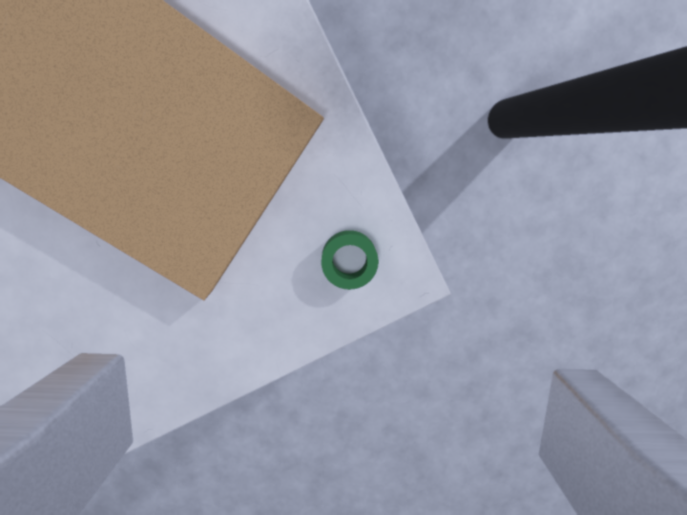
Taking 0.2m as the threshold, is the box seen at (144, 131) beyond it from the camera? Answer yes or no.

Yes

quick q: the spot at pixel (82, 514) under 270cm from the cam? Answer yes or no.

Yes

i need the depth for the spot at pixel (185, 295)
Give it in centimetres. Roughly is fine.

40cm

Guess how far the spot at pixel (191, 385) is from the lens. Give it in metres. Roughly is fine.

0.42m

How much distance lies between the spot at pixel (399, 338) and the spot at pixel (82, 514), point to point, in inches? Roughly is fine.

43in

